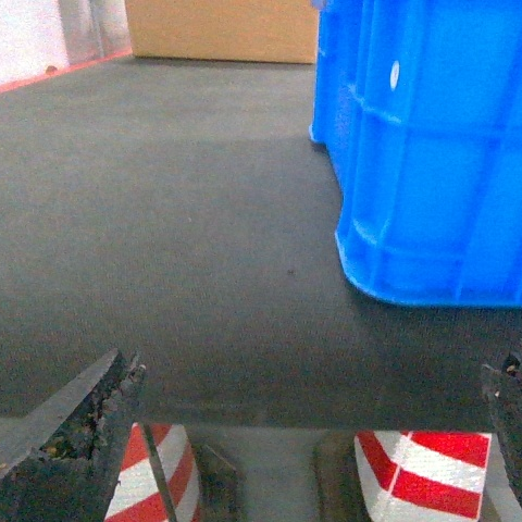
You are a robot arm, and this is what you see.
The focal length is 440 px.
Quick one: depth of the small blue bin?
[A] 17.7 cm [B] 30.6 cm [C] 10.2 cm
A
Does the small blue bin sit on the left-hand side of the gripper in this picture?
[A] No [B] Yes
A
